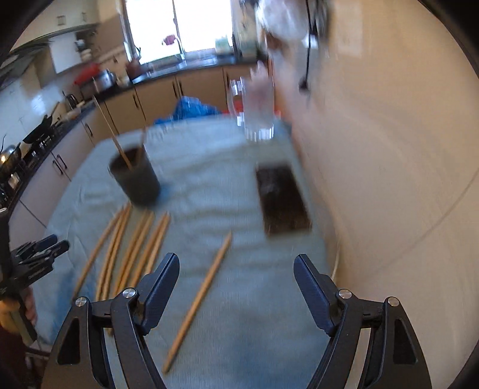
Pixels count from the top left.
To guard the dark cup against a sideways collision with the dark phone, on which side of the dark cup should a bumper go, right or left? Right.
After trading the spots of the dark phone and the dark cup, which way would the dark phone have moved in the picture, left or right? Left.
